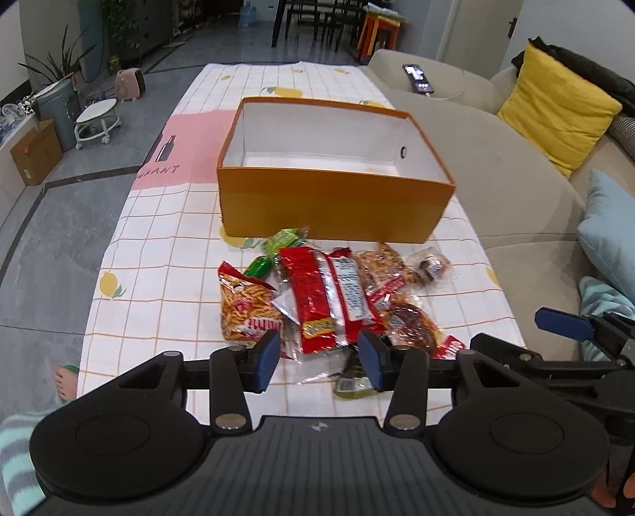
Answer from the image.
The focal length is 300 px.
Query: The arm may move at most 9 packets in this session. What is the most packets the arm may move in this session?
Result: 9 packets
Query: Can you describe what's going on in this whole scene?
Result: A black robotic gripper setup faces a table covered with a white checked cloth, where packaged snacks are heaped in front of an open, empty-looking box. A beige sofa with cushions is on the right, and a grey tiled floor with a plant and a stool is on the left.
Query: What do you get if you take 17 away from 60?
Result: 43
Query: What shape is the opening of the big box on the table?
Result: The opening of the box is rectangular.
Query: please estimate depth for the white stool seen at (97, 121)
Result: Roughly 112.5cm
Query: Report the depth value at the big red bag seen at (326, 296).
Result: Roughly 29.2cm
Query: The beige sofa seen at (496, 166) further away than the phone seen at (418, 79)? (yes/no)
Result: No
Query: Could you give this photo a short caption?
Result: A pile of packaged snacks sits beside an open box on a checked tablecloth.
